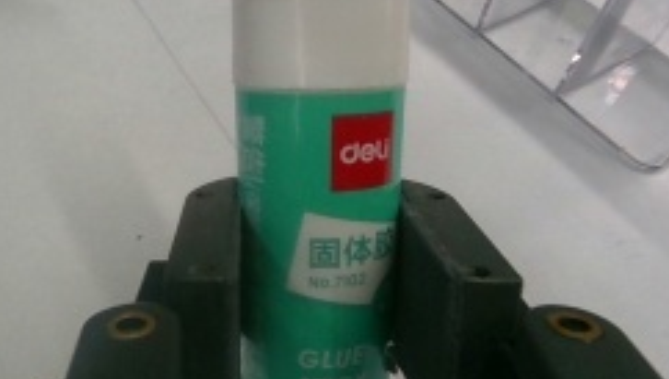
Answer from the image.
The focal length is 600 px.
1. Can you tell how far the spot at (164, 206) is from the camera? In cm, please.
about 18.7 cm
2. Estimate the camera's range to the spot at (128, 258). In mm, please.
about 175 mm
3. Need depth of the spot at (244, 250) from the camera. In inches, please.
about 3.6 in
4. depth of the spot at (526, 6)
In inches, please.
about 10.2 in
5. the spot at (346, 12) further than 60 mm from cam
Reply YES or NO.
YES
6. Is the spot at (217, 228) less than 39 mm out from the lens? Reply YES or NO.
NO
